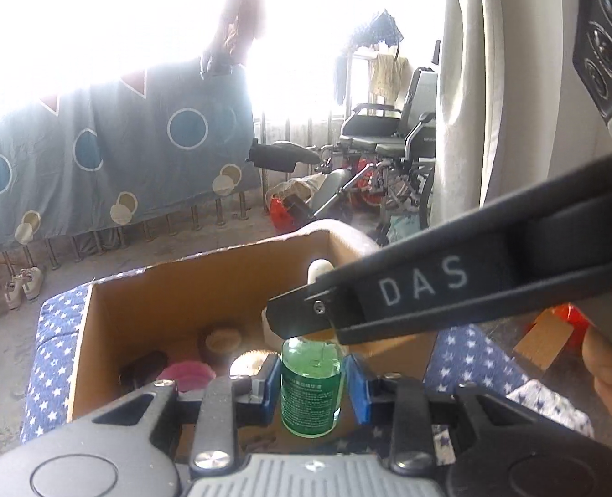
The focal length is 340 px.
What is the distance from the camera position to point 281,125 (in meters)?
1.948

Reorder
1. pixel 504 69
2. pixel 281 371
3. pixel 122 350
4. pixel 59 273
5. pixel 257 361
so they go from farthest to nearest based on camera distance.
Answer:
1. pixel 59 273
2. pixel 504 69
3. pixel 122 350
4. pixel 257 361
5. pixel 281 371

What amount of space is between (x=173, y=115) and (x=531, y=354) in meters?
1.835

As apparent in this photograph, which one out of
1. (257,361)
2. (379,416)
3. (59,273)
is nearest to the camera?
(379,416)

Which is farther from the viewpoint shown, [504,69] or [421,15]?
[421,15]

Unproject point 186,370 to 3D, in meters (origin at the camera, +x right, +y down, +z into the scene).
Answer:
(-0.135, 0.134, 0.347)

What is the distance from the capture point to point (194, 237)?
1.863m

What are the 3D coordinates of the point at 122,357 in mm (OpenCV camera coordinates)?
(-235, 133, 370)

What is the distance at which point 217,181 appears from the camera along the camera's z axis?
1857 millimetres

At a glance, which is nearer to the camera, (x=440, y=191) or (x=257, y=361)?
(x=257, y=361)

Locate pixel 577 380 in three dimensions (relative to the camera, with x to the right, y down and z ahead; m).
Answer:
(0.858, 0.392, 0.752)

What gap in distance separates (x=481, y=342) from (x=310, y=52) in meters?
1.896

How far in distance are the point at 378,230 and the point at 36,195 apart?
175.2 centimetres

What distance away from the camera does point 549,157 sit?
0.878 meters

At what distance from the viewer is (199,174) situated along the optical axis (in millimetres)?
1786

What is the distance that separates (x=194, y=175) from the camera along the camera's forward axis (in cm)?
177.2

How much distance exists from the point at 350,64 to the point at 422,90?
0.510 meters

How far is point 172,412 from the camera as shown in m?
0.082

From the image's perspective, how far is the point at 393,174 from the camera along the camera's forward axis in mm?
1418

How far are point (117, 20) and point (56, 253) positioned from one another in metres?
1.322

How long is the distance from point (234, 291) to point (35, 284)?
1.613 m

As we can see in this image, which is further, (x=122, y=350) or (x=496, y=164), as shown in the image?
(x=496, y=164)

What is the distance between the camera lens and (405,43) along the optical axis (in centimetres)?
184.3
